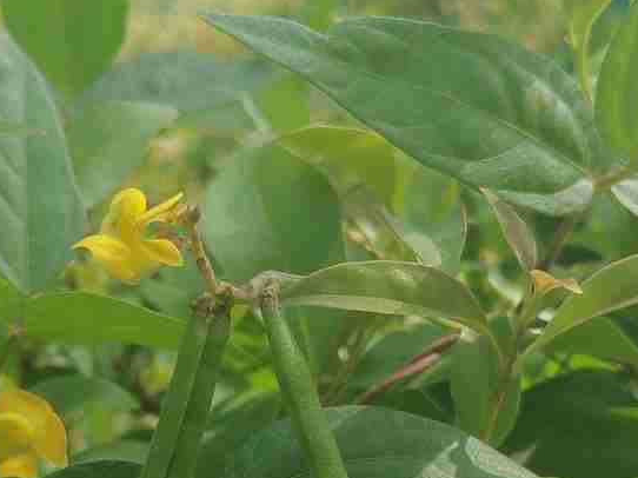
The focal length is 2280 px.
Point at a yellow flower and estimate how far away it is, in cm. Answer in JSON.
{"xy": [132, 239], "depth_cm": 33.9}
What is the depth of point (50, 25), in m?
0.431
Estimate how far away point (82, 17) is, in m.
0.431
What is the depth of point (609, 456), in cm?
35.8
